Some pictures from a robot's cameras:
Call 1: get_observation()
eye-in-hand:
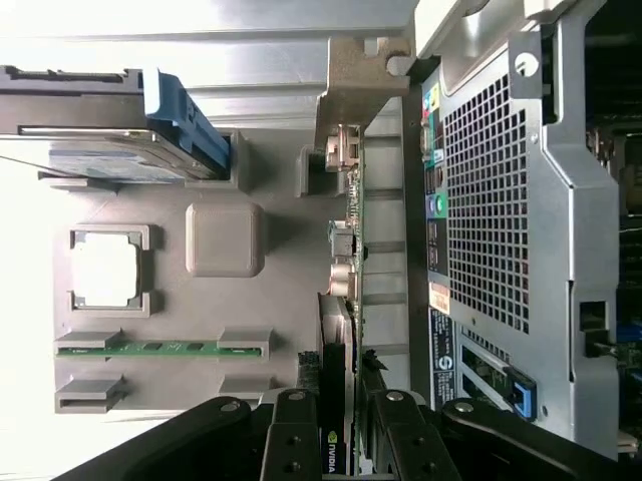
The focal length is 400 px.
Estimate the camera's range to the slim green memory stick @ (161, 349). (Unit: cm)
About 27.2 cm.
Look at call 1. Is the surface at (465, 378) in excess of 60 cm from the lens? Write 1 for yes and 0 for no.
0
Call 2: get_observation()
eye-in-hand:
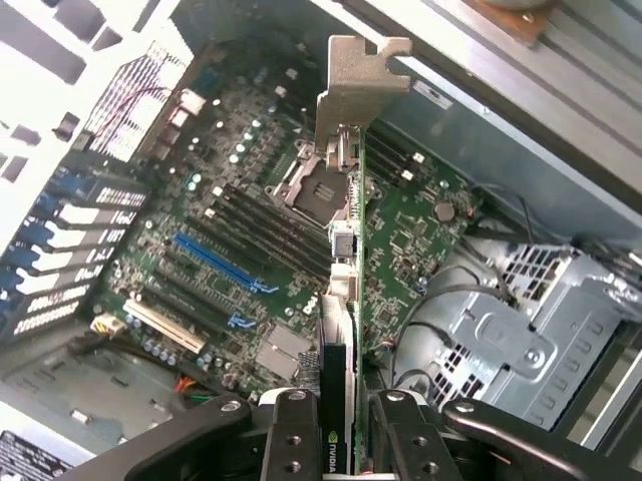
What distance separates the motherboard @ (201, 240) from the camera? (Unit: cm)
About 39.5 cm.
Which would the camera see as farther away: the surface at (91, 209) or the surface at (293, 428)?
The surface at (91, 209).
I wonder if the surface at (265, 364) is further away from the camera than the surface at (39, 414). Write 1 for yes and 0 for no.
1
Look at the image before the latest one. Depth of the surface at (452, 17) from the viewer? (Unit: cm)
About 19.2 cm.
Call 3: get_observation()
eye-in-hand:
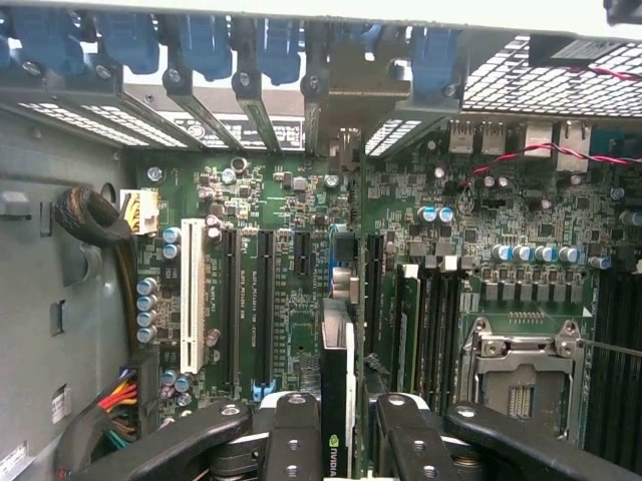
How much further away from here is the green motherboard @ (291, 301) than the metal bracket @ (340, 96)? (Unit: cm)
About 11.7 cm.
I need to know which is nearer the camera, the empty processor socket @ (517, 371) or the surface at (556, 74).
The surface at (556, 74).
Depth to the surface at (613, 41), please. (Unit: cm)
About 8.0 cm.
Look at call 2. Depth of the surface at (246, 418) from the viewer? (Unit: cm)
About 9.5 cm.
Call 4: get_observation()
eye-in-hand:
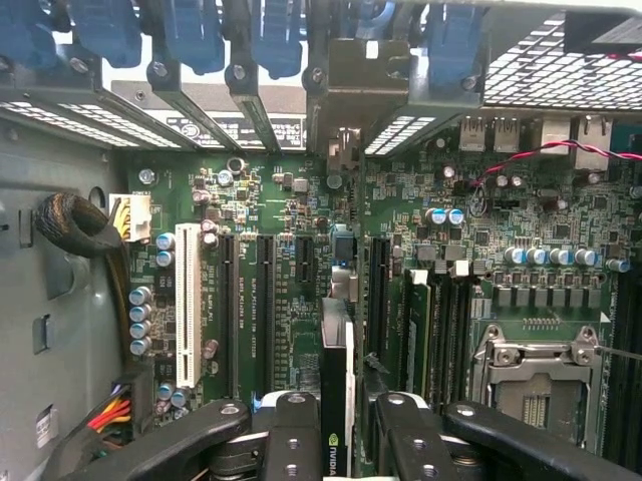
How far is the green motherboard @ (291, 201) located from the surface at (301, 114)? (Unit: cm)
About 4.7 cm.
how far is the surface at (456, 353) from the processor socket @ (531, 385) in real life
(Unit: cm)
About 4.9 cm.
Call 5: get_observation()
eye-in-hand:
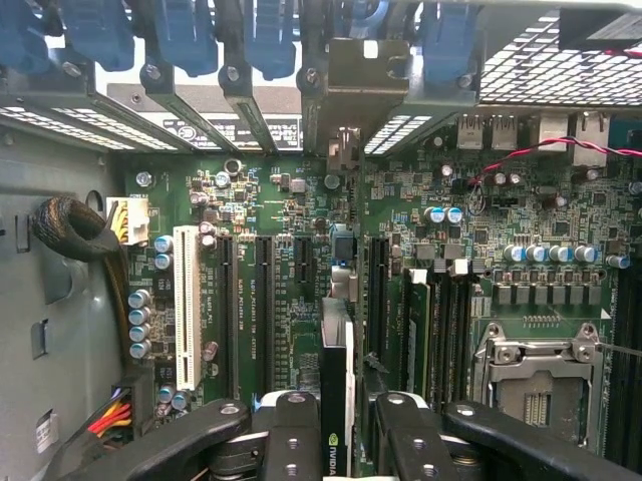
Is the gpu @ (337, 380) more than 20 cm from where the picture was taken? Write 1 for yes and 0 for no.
0
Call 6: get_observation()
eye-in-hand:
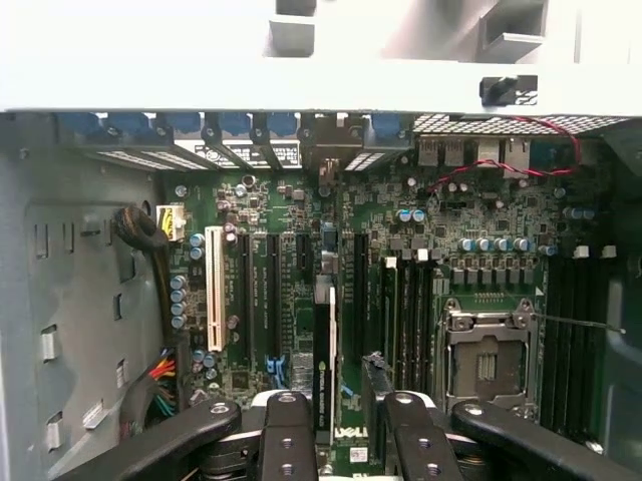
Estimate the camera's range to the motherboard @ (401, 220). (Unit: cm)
About 27.4 cm.
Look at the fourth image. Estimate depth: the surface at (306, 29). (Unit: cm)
About 9.6 cm.
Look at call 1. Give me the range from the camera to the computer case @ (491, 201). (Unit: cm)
About 18.9 cm.
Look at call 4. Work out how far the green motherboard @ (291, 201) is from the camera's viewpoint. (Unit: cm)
About 21.4 cm.
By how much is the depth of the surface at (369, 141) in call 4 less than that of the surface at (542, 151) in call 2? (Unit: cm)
9.2 cm.
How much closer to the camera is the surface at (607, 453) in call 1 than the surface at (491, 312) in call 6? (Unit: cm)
15.1 cm.
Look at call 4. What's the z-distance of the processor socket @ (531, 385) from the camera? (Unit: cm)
About 22.5 cm.
